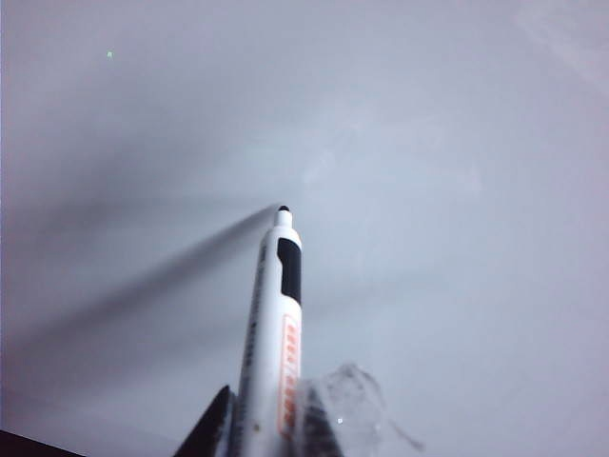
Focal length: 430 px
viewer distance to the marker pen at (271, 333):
11.2 centimetres
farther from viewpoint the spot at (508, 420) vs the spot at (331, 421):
The spot at (508, 420)
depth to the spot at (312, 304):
22.0 centimetres
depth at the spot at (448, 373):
23.1 centimetres
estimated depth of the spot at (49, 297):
25.2 centimetres
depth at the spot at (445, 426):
25.4 centimetres
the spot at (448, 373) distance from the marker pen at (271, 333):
15.4 centimetres
